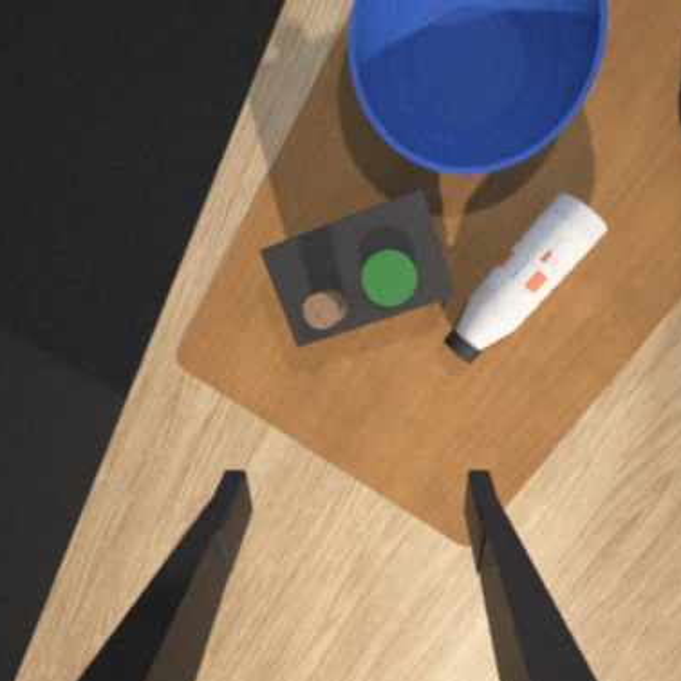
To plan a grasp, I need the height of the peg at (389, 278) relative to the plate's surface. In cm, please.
0.8
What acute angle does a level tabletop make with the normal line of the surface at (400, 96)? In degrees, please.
48
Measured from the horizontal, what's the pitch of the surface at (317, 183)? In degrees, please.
0
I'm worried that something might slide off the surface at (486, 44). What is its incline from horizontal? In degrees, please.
0
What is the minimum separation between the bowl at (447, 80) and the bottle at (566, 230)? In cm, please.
3.9
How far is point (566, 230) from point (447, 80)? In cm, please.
14.3
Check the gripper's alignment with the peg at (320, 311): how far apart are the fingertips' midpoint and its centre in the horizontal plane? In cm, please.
6.5
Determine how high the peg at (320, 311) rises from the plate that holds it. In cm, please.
2.7
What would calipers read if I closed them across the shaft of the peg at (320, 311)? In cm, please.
2.4
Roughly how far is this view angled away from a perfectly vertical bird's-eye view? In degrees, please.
18
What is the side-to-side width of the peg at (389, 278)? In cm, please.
3.8
